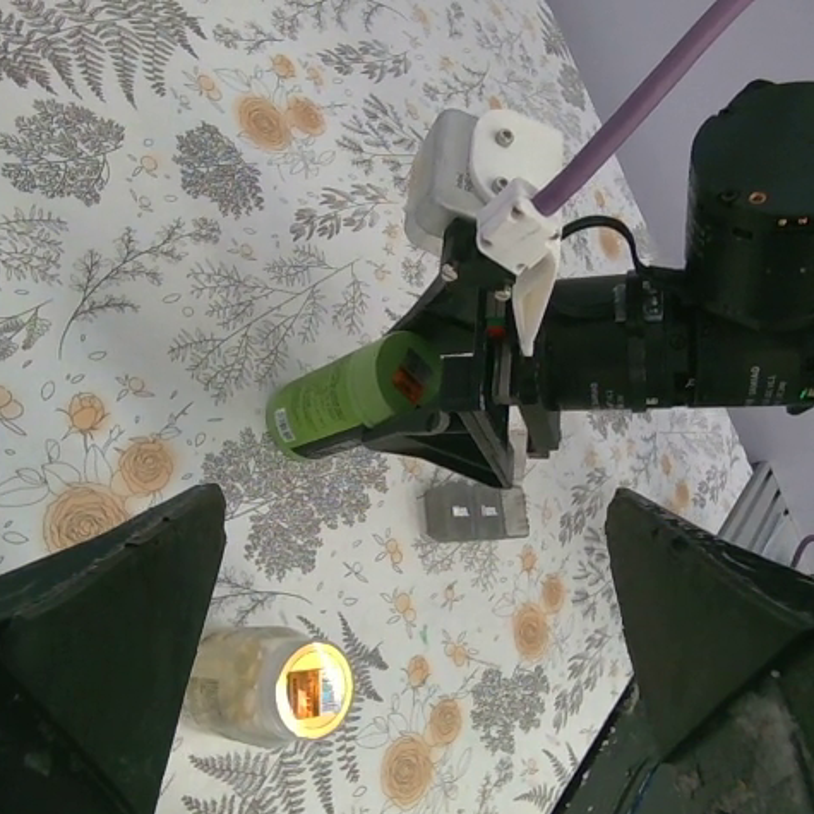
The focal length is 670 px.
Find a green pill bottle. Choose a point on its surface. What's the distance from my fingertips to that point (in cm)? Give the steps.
Where the fingertips would meet: at (410, 504), depth ≈ 14.9 cm
Green pill bottle: at (319, 415), depth ≈ 35.4 cm
Forward = object depth − fingertip depth = 35.4 − 14.9 = 20.5 cm
Right of the fingertips ≈ -5.1 cm
Down from the fingertips ≈ -2.0 cm
Total distance = √(forward² + right² + down²) = √(20.5² + (-5.1)² + (-2.0)²) = 21.2 cm
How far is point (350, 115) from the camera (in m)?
0.510
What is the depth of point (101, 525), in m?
0.322
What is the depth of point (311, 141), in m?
0.476
